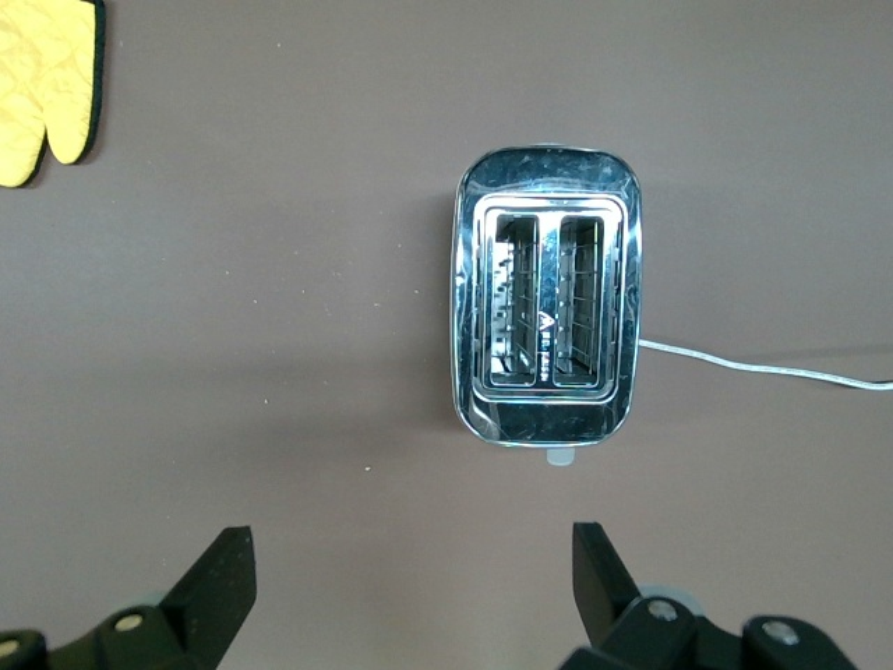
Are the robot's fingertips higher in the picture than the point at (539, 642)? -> yes
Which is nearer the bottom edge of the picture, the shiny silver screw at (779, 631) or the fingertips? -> the shiny silver screw at (779, 631)
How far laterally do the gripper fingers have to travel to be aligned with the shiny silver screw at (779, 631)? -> right 6.9 centimeters
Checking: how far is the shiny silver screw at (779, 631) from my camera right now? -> 9.5 centimeters
